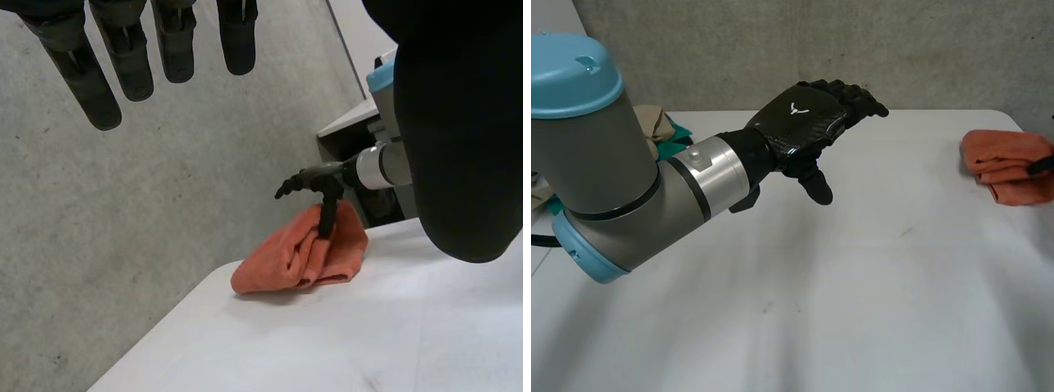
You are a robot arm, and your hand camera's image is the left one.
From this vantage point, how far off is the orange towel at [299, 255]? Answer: Approx. 57.8 cm.
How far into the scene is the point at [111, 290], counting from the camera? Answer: Approx. 70.5 cm.
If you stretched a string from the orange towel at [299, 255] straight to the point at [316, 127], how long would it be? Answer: Approx. 130.3 cm.
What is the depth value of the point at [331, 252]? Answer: Approx. 62.5 cm.
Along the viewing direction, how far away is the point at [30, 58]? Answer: Approx. 70.0 cm.
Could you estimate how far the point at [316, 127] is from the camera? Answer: Approx. 179.5 cm.
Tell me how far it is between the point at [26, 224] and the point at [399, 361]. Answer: Approx. 60.2 cm.
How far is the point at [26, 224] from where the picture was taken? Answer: Approx. 61.0 cm.
